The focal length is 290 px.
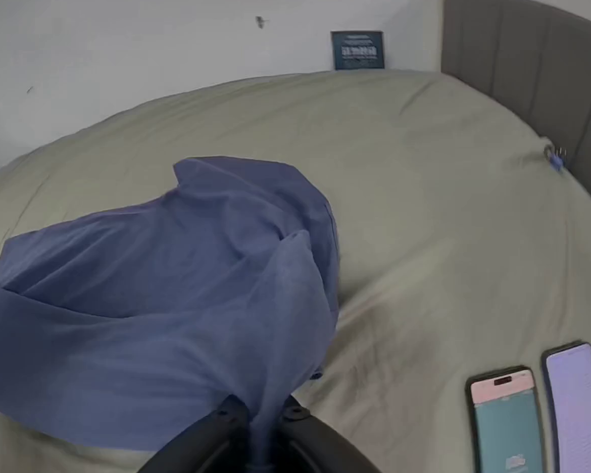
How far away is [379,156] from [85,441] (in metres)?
0.493

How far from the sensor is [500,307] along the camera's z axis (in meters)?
0.243

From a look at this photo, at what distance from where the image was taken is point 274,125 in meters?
0.529

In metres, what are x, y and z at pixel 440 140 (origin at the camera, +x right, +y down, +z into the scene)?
(0.242, -0.165, 0.430)

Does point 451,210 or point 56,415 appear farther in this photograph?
point 451,210

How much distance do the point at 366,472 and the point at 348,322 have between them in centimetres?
20.3

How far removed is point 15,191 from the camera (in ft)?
1.946

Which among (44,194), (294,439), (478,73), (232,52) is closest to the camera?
(294,439)

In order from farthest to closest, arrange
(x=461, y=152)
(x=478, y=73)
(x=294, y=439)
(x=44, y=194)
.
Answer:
(x=478, y=73), (x=44, y=194), (x=461, y=152), (x=294, y=439)

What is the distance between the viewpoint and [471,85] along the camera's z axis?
62.9cm

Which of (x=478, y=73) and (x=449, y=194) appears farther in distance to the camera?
(x=478, y=73)

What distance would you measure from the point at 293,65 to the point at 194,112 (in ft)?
1.465

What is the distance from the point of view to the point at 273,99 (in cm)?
64.2

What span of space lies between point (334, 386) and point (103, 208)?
1.470 feet

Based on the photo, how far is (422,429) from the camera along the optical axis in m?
0.184

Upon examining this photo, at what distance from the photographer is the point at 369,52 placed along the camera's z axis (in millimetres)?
863

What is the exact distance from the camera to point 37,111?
2.741 feet

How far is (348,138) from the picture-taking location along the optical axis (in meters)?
0.460

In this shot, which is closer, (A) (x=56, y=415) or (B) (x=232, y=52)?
(A) (x=56, y=415)

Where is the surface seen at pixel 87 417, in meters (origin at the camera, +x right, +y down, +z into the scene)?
(-0.170, 0.145, 0.159)

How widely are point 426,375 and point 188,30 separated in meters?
1.090

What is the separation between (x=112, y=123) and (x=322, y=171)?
785 mm

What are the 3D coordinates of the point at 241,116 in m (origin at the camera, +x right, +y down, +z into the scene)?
(-0.109, -0.261, 0.584)
